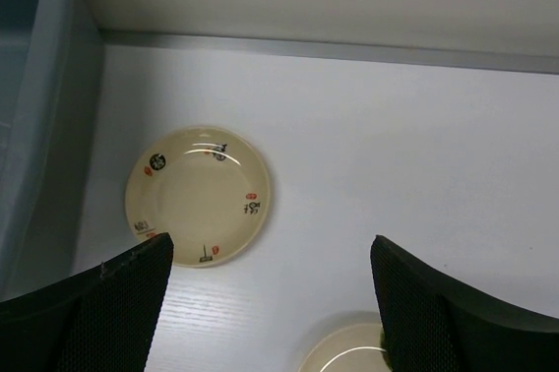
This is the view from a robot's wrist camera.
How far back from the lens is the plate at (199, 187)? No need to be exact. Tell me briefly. Around 41 centimeters.
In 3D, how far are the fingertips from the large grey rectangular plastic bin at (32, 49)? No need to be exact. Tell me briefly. The fingertips are 28 centimeters from the large grey rectangular plastic bin at (32, 49).
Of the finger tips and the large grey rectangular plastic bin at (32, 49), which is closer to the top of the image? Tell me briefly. The large grey rectangular plastic bin at (32, 49) is nearer the top of the image than the finger tips.
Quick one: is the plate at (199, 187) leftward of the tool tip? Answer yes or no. yes
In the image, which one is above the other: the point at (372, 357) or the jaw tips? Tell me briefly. In the image, the jaw tips are above the point at (372, 357).
